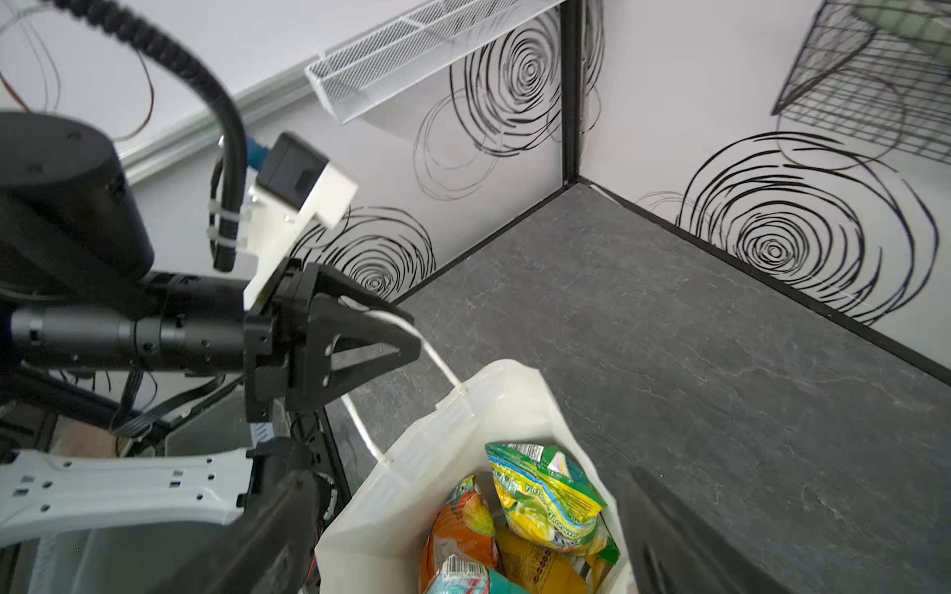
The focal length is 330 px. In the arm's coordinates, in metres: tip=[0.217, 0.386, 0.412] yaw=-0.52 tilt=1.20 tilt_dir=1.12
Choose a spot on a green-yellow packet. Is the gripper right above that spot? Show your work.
Green-yellow packet: pixel (546, 498)
Going straight down, the gripper lands at: (526, 576)
Gap right in the image ≈ 0.026 m
Gap up in the image ≈ 0.052 m
Image right, in the arm's axes = (cos(yaw), sin(yaw)) = (cos(-0.52), sin(-0.52)) = (0.868, -0.497)
Image up, in the arm's axes = (-sin(yaw), cos(yaw)) = (0.497, 0.868)
Move = gap right · image right + gap up · image up = 0.026 · (0.868, -0.497) + 0.052 · (0.497, 0.868) = (0.048, 0.032) m
Target = tip + move = (0.217, 0.386) + (0.048, 0.032) = (0.265, 0.418) m
Distance to move = √(0.048² + 0.032²) = 0.058 m
Lined up (within 0.02 m)? 0.058 ≥ 0.02, so no
